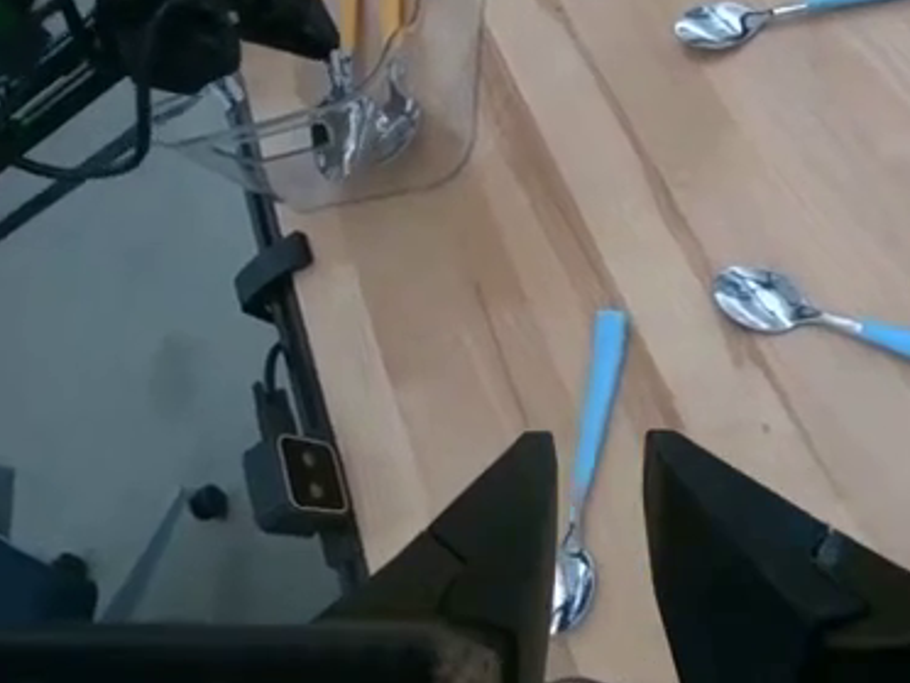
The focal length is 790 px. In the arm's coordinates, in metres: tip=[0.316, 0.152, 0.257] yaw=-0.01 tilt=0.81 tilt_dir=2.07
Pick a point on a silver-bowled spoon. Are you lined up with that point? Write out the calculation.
Silver-bowled spoon: pixel (757, 297)
Going straight down, the gripper lands at: (830, 550)
Gap right in the picture ~ -0.018 m
Gap up in the picture ~ 0.113 m
Picture right, in the arm's axes = (cos(yaw), sin(yaw)) = (cos(-0.01), sin(-0.01)) = (1.000, -0.010)
Picture up, in the arm's axes = (-sin(yaw), cos(yaw)) = (0.010, 1.000)
Move = gap right * picture right + gap up * picture up = -0.018 * (1.000, -0.010) + 0.113 * (0.010, 1.000) = (-0.017, 0.113) m
New position = tip + move = (0.316, 0.152) + (-0.017, 0.113) = (0.299, 0.265) m
Distance to move = sqrt((-0.017)**2 + 0.113**2) = 0.114 m
Lined up (within 0.02 m)? 0.114 >= 0.02, so no
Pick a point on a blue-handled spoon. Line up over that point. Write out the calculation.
Blue-handled spoon: pixel (720, 25)
Going straight down, the gripper lands at: (830, 550)
Gap right in the picture ~ -0.024 m
Gap up in the picture ~ 0.270 m
Picture right, in the arm's axes = (cos(yaw), sin(yaw)) = (cos(-0.01), sin(-0.01)) = (1.000, -0.010)
Picture up, in the arm's axes = (-sin(yaw), cos(yaw)) = (0.010, 1.000)
Move = gap right * picture right + gap up * picture up = -0.024 * (1.000, -0.010) + 0.270 * (0.010, 1.000) = (-0.021, 0.270) m
New position = tip + move = (0.316, 0.152) + (-0.021, 0.270) = (0.295, 0.422) m
Distance to move = sqrt((-0.021)**2 + 0.270**2) = 0.271 m
Lined up before moving (within 0.02 m)? 0.271 >= 0.02, so no
